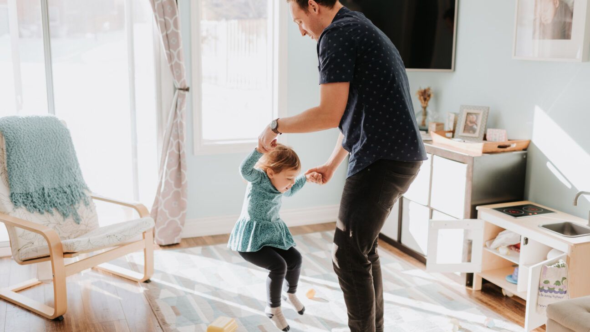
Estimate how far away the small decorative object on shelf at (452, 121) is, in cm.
360.0
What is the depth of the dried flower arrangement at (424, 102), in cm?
383.4
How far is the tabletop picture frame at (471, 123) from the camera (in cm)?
341.2
